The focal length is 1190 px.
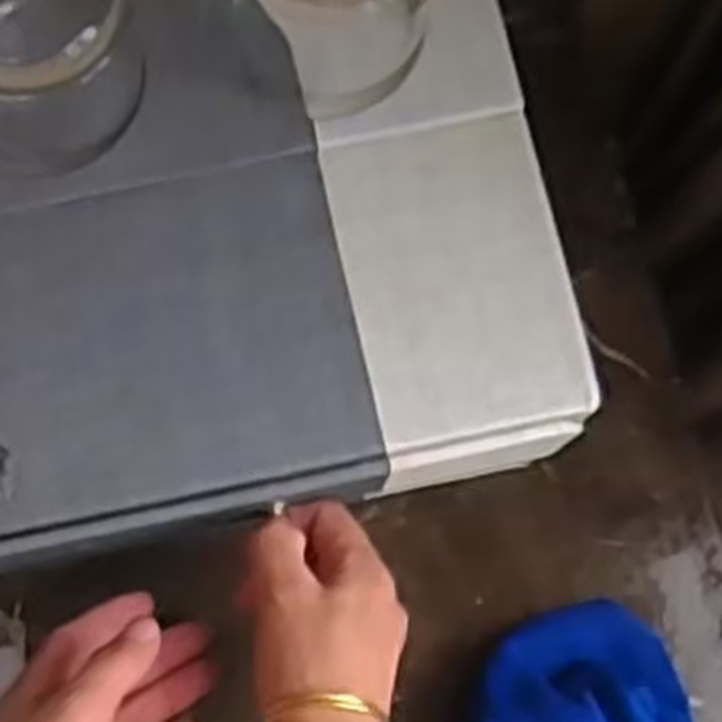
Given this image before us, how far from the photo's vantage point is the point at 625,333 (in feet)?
1.983

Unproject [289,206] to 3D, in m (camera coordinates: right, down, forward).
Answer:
(-0.028, -0.059, 0.462)

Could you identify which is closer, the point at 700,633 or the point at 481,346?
the point at 481,346

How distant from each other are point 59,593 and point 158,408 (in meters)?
0.175

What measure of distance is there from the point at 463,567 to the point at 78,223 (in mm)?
245

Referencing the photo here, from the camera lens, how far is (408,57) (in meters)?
0.475

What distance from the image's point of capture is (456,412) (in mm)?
450

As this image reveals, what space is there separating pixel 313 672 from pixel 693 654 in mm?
238

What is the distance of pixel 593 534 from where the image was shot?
0.577m

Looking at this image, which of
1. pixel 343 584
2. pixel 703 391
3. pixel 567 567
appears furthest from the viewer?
pixel 703 391

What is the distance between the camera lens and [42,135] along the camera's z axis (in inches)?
18.05

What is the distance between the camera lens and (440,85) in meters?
0.474

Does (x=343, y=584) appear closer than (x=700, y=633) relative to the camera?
Yes

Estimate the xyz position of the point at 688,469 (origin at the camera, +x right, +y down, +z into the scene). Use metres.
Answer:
(0.157, 0.053, 0.587)

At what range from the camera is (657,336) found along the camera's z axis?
0.607 m

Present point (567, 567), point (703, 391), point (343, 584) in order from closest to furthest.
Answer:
point (343, 584) < point (567, 567) < point (703, 391)

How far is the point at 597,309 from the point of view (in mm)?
604

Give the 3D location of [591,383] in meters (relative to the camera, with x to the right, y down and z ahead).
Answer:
(0.085, 0.009, 0.453)

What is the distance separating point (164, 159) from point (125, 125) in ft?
0.067

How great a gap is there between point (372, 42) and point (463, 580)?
0.816 feet

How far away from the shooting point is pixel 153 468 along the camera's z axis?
17.17 inches

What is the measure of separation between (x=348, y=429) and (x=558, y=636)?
17.6 cm

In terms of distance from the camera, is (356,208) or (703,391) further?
(703,391)
